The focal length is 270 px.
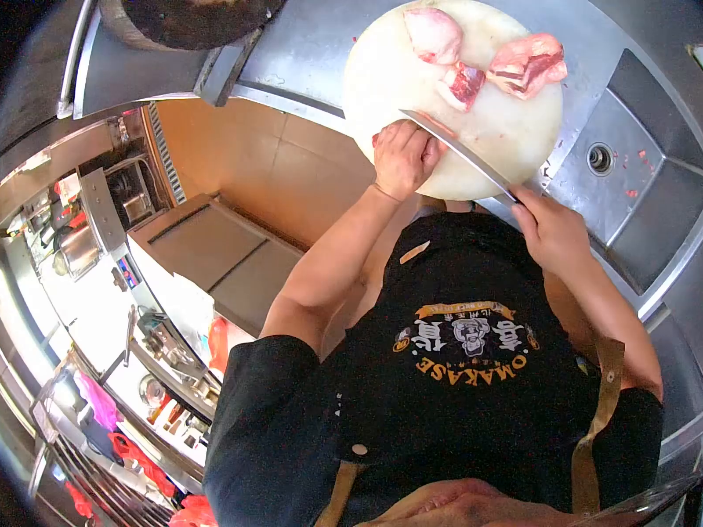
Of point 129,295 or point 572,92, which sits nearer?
point 572,92

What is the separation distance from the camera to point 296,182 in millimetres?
1500

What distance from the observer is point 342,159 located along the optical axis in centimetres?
131.1

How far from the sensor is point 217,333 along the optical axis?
1.07m

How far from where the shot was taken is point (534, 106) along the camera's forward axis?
0.32m

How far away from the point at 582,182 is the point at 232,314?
1.61m

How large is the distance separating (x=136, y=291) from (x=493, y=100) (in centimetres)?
290.0

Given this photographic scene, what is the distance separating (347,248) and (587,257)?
0.33m

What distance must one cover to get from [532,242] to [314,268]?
0.29 meters

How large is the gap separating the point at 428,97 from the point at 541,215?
0.28 meters

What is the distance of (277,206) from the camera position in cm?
163.7

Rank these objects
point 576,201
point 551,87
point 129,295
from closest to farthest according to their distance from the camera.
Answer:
1. point 551,87
2. point 576,201
3. point 129,295

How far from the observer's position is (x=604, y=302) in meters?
0.22

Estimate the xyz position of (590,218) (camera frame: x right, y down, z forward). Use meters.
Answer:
(0.756, -0.157, 0.603)

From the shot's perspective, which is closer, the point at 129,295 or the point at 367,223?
the point at 367,223

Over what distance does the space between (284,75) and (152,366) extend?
119.3 centimetres

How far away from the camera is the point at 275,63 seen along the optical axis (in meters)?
0.48

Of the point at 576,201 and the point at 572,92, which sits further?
the point at 576,201

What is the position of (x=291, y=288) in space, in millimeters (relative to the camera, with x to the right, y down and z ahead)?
(-83, 34, 365)

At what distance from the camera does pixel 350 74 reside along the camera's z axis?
1.320 ft

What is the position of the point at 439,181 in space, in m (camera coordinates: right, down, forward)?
(0.153, -0.148, 0.447)

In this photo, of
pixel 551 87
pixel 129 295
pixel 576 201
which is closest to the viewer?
pixel 551 87

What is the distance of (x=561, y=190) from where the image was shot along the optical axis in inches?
24.29
